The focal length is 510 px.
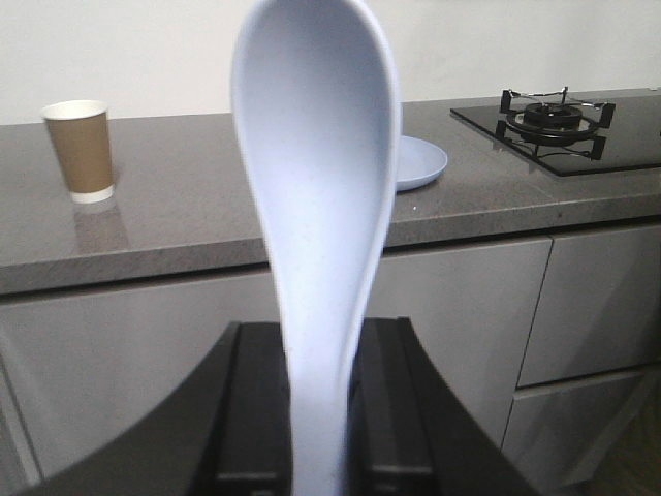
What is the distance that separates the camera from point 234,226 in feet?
2.28

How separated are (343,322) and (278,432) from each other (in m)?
0.03

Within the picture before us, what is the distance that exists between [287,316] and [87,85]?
1.15m

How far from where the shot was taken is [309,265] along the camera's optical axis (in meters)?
0.12

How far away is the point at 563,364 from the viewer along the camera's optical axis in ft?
3.10

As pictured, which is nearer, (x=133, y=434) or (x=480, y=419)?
(x=133, y=434)

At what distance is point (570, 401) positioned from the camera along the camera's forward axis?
998 mm

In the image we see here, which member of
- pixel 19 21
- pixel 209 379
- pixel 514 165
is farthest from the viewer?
pixel 19 21

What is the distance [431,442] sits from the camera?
0.08 m

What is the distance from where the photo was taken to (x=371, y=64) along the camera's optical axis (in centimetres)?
10.5

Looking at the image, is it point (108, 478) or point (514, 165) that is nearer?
point (108, 478)

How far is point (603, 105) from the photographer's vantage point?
1.01 m

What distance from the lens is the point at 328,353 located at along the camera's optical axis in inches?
4.14

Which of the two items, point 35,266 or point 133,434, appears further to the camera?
point 35,266

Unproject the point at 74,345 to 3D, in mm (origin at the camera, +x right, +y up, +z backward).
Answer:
(-323, -157, -680)

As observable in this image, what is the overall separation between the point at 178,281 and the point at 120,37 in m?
0.65

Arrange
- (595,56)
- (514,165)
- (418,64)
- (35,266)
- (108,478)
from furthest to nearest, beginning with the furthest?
1. (595,56)
2. (418,64)
3. (514,165)
4. (35,266)
5. (108,478)

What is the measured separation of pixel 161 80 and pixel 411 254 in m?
0.71

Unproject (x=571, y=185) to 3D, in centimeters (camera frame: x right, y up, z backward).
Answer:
(40.5, 6.7, -82.5)

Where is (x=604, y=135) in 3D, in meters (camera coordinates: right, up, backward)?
(0.579, 0.185, -1.043)

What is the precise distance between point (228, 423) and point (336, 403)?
0.083 ft

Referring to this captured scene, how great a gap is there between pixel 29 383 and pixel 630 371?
1.05 metres

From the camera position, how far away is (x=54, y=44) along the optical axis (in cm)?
104.9
